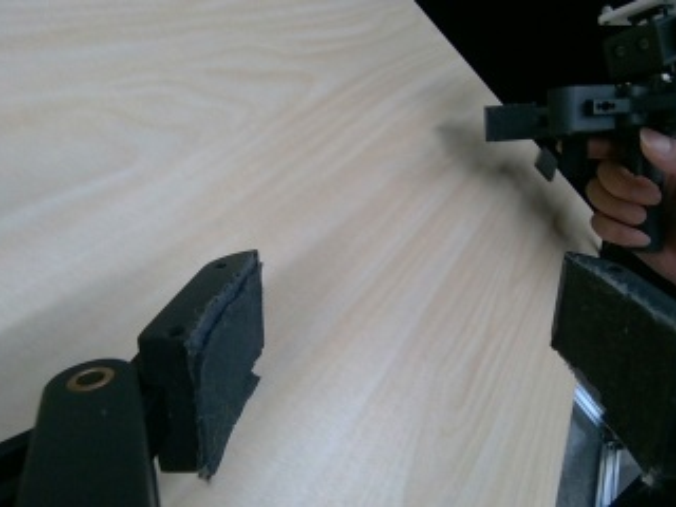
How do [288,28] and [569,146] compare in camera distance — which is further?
[569,146]

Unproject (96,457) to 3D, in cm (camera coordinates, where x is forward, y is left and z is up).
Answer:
(5.4, 2.7, -2.3)

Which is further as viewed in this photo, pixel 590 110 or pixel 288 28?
pixel 288 28

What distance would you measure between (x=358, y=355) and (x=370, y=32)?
25.0cm

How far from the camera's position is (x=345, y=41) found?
0.303 metres

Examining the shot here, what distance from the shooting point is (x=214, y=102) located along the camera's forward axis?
209 millimetres

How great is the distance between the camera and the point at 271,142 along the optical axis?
0.712 feet

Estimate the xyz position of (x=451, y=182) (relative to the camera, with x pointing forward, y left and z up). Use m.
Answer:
(0.294, -0.074, 0.046)

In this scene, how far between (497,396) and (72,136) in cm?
21.0

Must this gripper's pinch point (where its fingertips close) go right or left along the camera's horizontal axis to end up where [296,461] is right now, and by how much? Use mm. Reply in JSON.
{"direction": "left", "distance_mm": 31}

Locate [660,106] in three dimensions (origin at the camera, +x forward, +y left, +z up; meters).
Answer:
(0.238, -0.177, 0.081)

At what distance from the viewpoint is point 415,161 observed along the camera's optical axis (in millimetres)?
281

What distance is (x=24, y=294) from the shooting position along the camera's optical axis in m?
0.132

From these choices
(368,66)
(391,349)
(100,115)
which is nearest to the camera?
(100,115)

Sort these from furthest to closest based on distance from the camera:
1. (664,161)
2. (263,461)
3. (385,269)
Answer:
(664,161) → (385,269) → (263,461)

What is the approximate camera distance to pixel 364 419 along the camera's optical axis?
0.172 meters

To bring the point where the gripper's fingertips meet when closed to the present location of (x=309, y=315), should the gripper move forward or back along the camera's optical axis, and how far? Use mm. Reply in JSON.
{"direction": "forward", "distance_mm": 69}

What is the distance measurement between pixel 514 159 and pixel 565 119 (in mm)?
134

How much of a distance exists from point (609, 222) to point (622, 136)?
0.194 ft

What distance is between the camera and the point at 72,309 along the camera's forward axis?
137mm

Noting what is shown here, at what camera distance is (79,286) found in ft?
0.462

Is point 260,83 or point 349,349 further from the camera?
point 260,83

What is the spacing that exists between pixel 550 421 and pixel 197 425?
21.8 centimetres

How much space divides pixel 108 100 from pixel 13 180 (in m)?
0.050

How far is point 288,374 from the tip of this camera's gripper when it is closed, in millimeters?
72

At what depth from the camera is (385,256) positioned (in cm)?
22.4

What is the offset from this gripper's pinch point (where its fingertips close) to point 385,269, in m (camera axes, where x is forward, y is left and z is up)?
(0.107, -0.005, 0.000)
